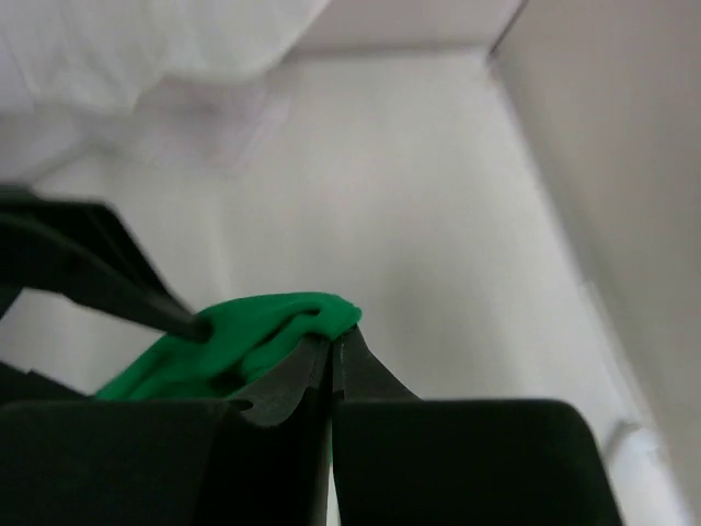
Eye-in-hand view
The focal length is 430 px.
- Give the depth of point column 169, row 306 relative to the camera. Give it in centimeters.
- I'd say 19.8 cm.
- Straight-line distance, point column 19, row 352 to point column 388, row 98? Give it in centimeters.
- 55.2 cm or so.
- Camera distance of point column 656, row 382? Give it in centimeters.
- Roughly 52.0 cm.
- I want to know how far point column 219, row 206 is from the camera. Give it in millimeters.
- Somewhere near 528 mm.
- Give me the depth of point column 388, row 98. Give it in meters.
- I'd estimate 0.634 m.
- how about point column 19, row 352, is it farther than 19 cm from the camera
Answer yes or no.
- yes
